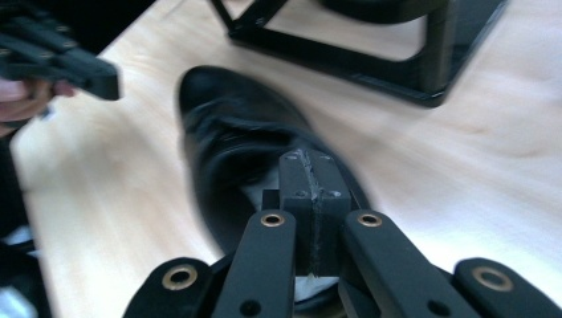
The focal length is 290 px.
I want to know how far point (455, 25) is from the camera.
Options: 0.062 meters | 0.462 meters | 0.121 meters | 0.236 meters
0.236 meters
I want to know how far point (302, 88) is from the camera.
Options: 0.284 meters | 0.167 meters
0.284 meters
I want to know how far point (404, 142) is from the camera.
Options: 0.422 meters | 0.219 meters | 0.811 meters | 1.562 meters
0.219 meters
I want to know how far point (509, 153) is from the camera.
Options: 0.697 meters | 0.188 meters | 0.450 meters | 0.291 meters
0.188 meters
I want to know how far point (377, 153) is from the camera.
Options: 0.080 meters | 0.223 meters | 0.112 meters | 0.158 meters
0.223 meters
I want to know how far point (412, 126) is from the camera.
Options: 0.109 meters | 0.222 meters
0.222 meters
